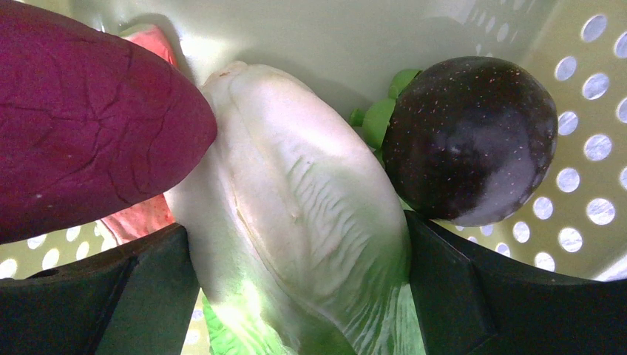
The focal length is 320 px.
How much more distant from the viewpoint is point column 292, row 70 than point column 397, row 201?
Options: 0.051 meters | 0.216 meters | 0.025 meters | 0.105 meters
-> 0.025 meters
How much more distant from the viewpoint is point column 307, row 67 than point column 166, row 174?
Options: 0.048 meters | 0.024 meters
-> 0.048 meters
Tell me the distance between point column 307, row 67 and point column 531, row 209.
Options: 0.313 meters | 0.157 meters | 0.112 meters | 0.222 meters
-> 0.112 meters
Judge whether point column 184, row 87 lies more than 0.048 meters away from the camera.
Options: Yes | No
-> Yes
